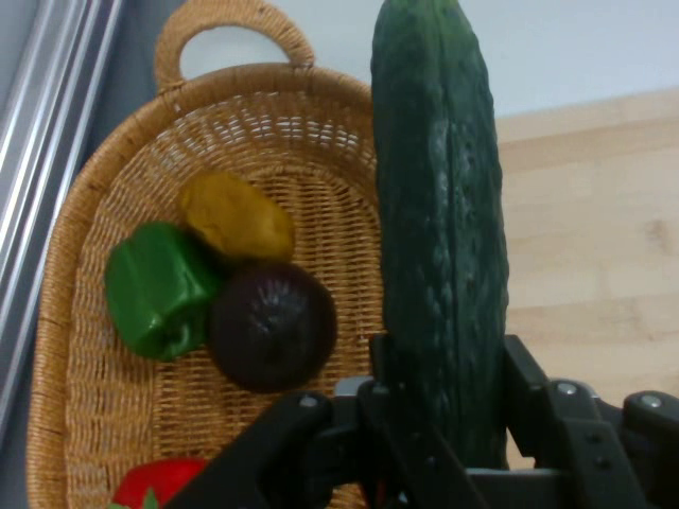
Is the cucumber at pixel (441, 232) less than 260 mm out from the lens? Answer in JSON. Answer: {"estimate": true}
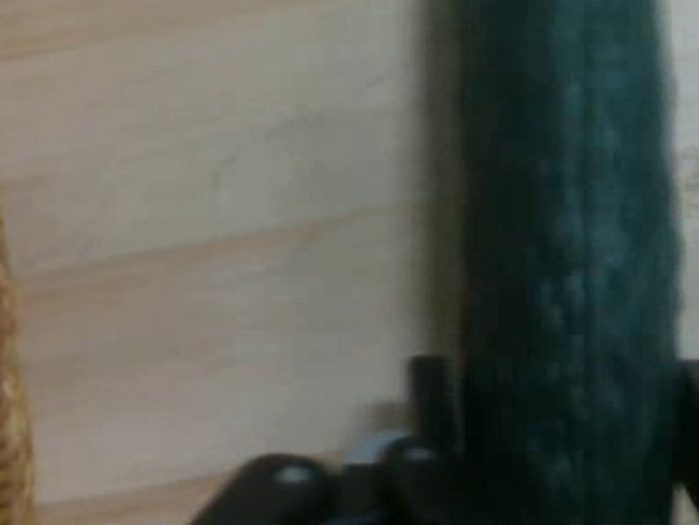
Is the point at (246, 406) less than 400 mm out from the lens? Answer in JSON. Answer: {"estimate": true}
